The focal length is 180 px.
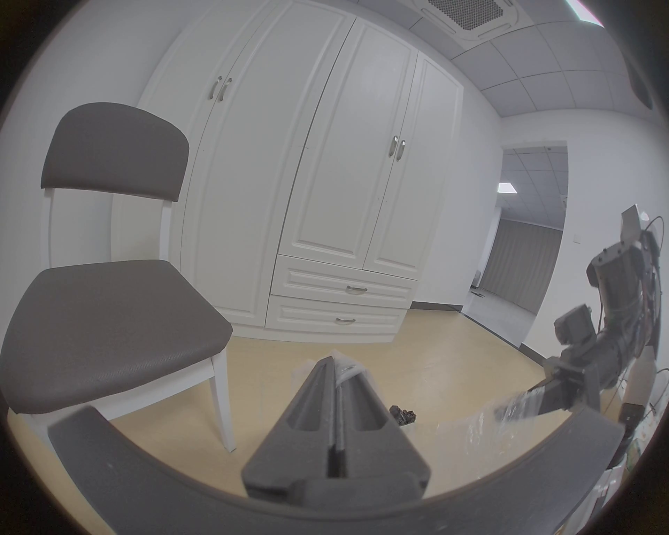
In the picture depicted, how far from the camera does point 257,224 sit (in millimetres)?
659

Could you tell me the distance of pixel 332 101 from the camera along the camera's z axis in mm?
579

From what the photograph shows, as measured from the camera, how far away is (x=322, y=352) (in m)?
0.868

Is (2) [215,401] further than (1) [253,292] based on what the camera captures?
No

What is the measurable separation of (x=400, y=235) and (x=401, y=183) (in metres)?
0.256

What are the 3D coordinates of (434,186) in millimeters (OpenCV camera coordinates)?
(540, -439, 838)

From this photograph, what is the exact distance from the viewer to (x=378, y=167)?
728 mm

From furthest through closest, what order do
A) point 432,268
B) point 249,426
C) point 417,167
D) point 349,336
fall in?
point 432,268, point 349,336, point 417,167, point 249,426

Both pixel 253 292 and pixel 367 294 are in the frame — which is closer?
pixel 253 292

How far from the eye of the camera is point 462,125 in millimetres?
1322

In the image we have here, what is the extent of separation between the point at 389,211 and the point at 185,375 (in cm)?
88.5

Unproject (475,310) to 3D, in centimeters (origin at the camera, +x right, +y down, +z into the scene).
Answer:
(233.3, 69.7, 245.6)

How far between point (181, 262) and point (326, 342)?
0.803 m

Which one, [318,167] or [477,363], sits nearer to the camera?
[318,167]

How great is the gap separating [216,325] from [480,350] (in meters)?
1.815

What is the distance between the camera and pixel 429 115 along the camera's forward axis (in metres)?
0.704

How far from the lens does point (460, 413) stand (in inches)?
22.48

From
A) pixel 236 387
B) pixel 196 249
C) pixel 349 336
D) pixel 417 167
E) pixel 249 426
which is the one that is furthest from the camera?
pixel 349 336

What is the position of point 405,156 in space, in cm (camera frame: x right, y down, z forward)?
(34.3, -53.3, 74.3)

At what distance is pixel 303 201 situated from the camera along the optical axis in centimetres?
68.4

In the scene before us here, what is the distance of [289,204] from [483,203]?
89.87 inches

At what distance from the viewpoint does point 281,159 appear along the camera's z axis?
608mm

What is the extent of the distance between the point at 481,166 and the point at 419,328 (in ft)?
6.411
